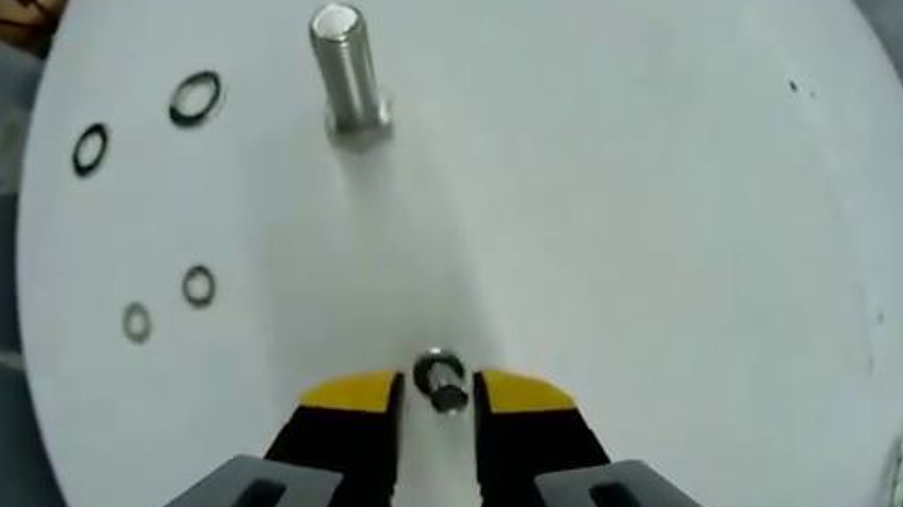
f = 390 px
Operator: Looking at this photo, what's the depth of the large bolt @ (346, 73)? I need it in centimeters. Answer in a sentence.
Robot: The large bolt @ (346, 73) appears at a camera distance of 13.0 centimeters.
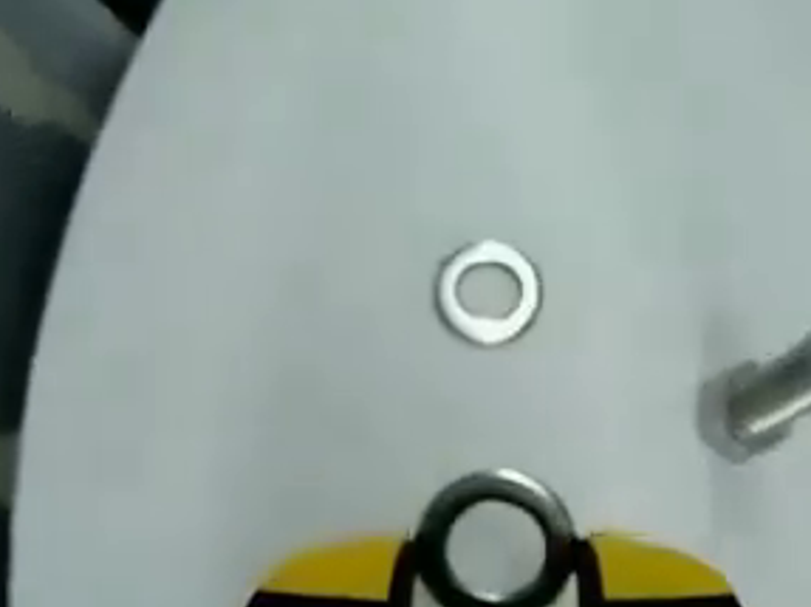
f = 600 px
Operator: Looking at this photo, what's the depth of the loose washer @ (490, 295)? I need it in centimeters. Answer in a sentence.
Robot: The loose washer @ (490, 295) appears at a camera distance of 19.6 centimeters.
